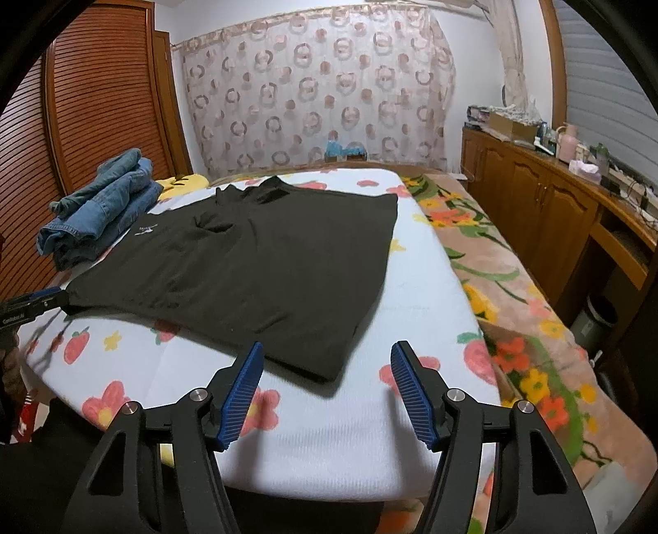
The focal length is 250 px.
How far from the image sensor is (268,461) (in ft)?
0.34

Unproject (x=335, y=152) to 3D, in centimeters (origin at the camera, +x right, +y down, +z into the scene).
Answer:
(13.3, -103.5, 179.4)

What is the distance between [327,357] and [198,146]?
2.29 meters

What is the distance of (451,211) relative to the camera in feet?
2.82

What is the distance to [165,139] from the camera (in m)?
1.04

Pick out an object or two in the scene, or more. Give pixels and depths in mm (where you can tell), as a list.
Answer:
- floral bedspread [513,287]: 546 mm
- slatted wardrobe [95,103]

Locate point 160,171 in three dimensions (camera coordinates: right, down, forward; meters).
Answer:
(-0.779, -0.596, 1.060)

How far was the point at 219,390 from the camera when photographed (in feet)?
0.26

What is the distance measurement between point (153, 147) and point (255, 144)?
109.0 centimetres

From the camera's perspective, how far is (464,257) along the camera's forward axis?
0.66 meters

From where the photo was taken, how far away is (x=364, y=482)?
0.300ft

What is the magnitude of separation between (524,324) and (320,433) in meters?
0.59

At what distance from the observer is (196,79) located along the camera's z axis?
1.42 metres

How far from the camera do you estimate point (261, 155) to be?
1.97 metres

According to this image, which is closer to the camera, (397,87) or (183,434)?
(183,434)

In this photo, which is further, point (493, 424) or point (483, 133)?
point (483, 133)

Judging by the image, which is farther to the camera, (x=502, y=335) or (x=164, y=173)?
(x=164, y=173)

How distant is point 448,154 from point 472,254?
154.5 centimetres
